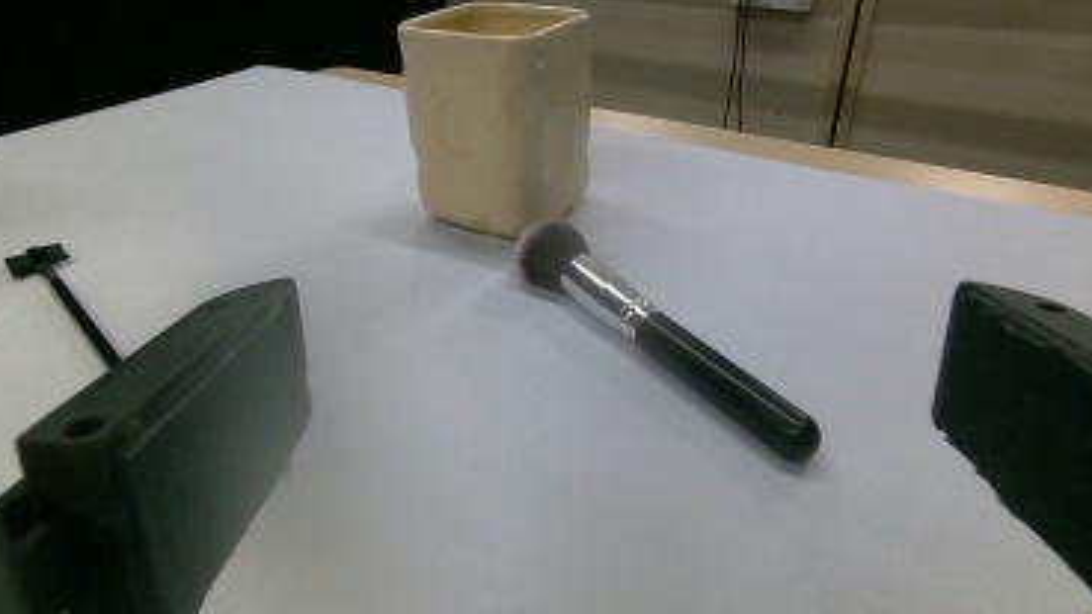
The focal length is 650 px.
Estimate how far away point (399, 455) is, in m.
0.223
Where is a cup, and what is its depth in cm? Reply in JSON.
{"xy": [497, 57], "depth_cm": 29.5}
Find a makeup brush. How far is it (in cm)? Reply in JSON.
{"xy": [553, 256], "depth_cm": 29.9}
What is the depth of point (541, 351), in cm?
26.9
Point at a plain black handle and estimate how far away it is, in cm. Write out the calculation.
Location: (758, 410)
Endpoints: (646, 322), (815, 452)
Size in the image = √((815 - 646)² + (452 - 322)²) = 213 px
Actual size ≈ 7.9 cm
Distance = focal length · actual size / size in the image = 650 · 7.9 / 213 = 24.1 cm
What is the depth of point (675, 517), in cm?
19.9
